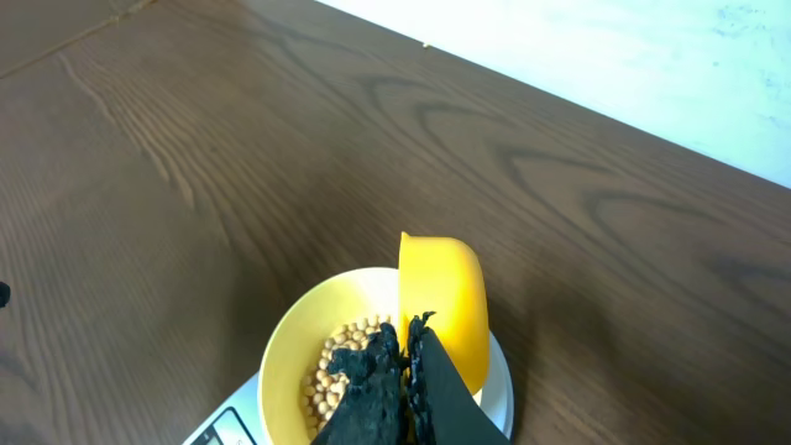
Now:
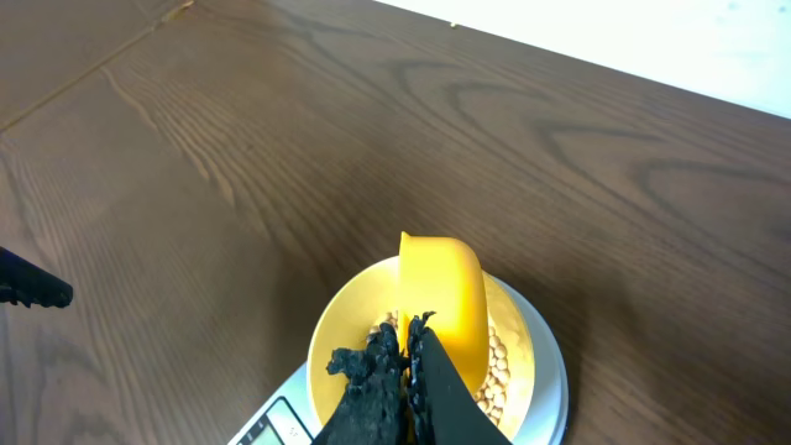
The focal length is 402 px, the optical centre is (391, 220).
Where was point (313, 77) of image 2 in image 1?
[284, 84]
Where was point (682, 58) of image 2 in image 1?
[632, 98]
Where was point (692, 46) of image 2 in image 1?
[641, 88]
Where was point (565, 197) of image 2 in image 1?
[521, 220]
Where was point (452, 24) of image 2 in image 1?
[425, 44]
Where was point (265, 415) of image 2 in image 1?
[211, 427]
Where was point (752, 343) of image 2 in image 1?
[679, 365]
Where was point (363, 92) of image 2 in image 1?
[334, 103]
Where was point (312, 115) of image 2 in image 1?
[280, 122]
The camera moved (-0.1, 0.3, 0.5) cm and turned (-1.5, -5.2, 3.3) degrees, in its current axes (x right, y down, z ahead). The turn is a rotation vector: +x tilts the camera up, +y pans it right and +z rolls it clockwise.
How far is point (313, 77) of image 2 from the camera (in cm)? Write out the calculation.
Match in image 1: (284, 84)
Lens distortion: small
With the camera's turn undone = (284, 84) rotated by (1.5, 5.2, -3.3) degrees = (314, 80)
Disparity in y = 80 - 77 = 3 px, too small to triangulate
Depth ~ 52.3 cm
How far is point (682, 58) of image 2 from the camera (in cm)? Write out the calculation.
Match in image 1: (632, 98)
Lens distortion: small
With the camera's turn undone = (632, 98) rotated by (1.5, 5.2, -3.3) degrees = (679, 63)
Disparity in y = 63 - 58 = 5 px, too small to triangulate
Depth ~ 34.8 cm
